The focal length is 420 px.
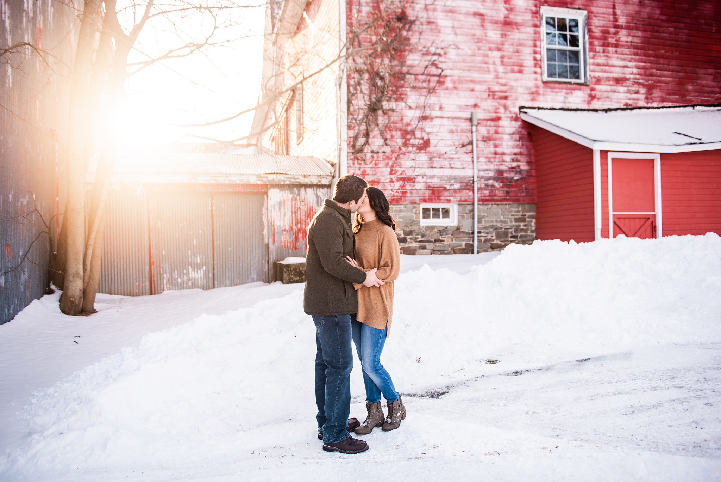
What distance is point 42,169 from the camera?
6.88 m

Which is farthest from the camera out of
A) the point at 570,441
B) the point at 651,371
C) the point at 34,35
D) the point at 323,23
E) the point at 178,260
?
the point at 323,23

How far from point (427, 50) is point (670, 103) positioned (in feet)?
23.7

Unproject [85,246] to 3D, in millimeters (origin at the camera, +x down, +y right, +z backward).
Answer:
(97, -4715, -7188)

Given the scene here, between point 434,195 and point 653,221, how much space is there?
504 cm

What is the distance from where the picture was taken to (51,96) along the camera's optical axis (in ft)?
24.0

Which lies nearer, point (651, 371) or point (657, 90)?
point (651, 371)

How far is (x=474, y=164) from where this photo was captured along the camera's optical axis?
1055cm

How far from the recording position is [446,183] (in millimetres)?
10422

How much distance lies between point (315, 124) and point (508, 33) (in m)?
5.62

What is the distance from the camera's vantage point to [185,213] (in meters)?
9.05

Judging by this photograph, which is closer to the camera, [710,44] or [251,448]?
[251,448]

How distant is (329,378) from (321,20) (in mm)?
10863

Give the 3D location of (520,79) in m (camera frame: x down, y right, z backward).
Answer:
(-4.15, 4.12, -10.80)

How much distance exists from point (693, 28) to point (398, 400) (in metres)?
14.4

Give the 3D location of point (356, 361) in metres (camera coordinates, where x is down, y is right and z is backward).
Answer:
(1.37, -0.05, -4.76)

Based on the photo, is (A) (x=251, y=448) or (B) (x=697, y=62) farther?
(B) (x=697, y=62)

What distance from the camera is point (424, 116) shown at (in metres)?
10.2

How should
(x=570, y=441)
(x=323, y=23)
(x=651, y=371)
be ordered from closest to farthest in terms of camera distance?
1. (x=570, y=441)
2. (x=651, y=371)
3. (x=323, y=23)

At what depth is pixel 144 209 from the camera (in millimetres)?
8805

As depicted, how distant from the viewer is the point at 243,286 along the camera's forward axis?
359 inches

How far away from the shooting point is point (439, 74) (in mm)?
10289

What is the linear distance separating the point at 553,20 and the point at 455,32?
9.51 ft
